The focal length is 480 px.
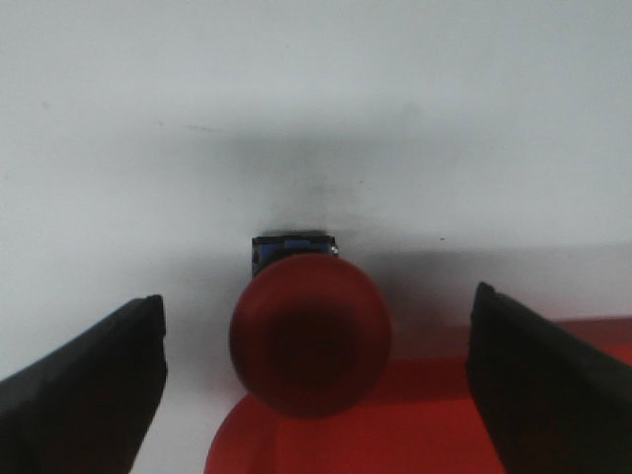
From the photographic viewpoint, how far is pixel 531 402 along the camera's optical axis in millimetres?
85

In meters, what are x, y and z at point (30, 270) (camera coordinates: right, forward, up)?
(-0.104, 0.178, -0.020)

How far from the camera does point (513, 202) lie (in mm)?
201

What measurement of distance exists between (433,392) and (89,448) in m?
0.123

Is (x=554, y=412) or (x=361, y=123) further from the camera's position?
(x=361, y=123)

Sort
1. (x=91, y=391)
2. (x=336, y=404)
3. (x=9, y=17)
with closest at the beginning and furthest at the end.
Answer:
(x=91, y=391)
(x=336, y=404)
(x=9, y=17)

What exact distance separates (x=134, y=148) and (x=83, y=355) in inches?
4.63

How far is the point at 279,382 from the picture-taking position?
112 millimetres

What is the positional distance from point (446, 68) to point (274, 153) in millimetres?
78

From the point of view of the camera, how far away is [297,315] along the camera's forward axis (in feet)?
0.371

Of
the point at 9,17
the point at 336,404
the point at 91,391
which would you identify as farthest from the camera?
the point at 9,17

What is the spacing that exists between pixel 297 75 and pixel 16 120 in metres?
0.104

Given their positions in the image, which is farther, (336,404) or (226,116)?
(226,116)

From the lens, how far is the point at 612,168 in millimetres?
206

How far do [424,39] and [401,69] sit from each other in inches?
0.61

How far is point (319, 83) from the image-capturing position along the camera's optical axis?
7.52 inches

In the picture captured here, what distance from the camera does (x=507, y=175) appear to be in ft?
0.658

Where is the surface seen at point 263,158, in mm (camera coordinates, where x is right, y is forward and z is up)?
(-21, 189, 22)

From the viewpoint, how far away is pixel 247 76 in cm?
18.7

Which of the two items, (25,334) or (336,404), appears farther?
(25,334)

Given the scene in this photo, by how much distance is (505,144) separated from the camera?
20.1 cm

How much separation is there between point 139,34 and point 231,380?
0.136 m

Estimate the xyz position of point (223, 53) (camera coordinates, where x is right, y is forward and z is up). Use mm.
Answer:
(-36, 186, 62)
